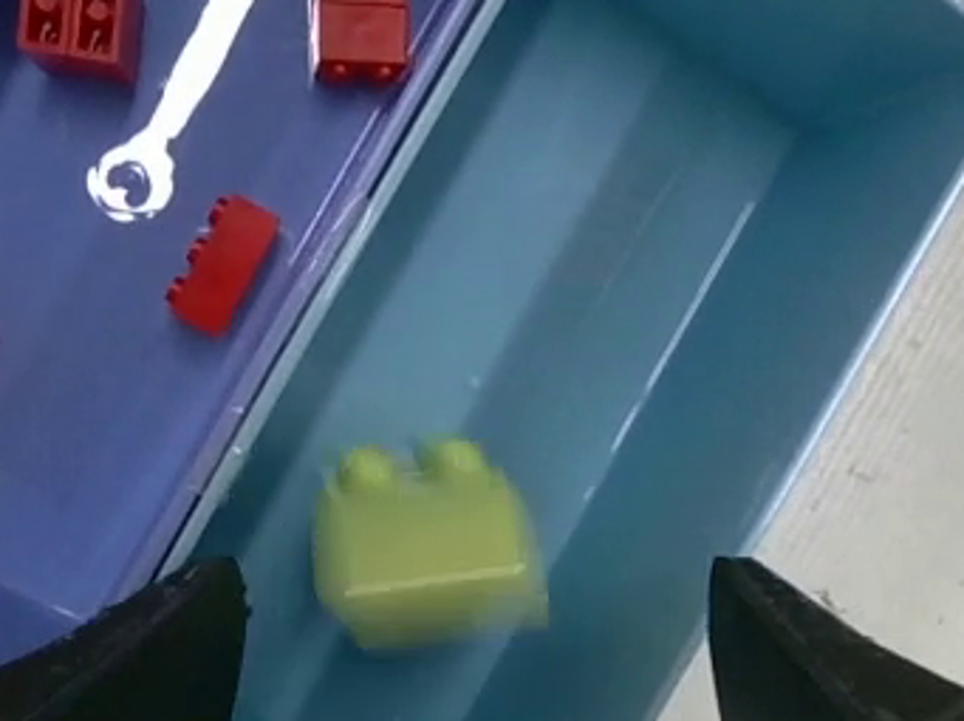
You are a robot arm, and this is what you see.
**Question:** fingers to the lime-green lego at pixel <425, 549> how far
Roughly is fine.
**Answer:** Estimated at 4 cm.

